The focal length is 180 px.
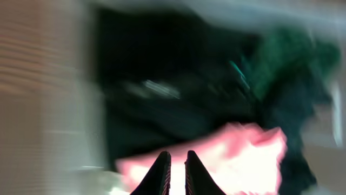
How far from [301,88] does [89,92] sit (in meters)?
0.386

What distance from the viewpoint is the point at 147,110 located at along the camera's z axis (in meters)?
0.280

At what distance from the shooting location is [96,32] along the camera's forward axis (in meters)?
0.275

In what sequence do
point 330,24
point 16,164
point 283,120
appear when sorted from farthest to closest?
point 330,24 > point 283,120 > point 16,164

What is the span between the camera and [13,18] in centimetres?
24.7

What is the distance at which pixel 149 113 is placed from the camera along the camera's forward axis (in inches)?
11.01

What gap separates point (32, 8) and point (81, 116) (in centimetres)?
17.2

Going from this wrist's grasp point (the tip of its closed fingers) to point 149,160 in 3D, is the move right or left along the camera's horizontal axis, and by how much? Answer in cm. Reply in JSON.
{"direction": "left", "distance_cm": 3.6}

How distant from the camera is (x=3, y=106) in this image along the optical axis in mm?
240

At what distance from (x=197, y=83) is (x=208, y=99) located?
3.2cm

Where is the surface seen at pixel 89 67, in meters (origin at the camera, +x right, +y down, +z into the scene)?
(-0.131, -0.047, 0.270)

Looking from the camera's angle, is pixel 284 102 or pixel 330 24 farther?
pixel 330 24

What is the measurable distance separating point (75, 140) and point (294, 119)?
1.259 ft

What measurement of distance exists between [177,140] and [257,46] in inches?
9.38

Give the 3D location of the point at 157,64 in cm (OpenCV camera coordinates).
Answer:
(-2.8, -5.6, 29.1)

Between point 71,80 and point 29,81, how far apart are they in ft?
0.174

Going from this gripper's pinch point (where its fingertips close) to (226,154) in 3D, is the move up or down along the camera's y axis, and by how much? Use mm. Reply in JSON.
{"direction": "down", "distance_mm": 58}

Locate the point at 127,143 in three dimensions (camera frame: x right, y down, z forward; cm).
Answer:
(-7.3, 7.1, 27.1)

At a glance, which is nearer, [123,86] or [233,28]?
[123,86]

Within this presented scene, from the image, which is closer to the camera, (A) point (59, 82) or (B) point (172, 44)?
(A) point (59, 82)

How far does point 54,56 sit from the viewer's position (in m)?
0.259

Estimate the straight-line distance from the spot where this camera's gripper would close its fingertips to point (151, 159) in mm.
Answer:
185

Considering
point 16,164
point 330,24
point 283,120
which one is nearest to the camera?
point 16,164

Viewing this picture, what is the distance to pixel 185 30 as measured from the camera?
1.006 ft

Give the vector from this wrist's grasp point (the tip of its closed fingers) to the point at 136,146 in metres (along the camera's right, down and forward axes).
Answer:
(-0.058, 0.041, 0.177)

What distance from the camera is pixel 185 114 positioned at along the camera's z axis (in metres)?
0.289

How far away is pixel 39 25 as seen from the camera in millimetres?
255
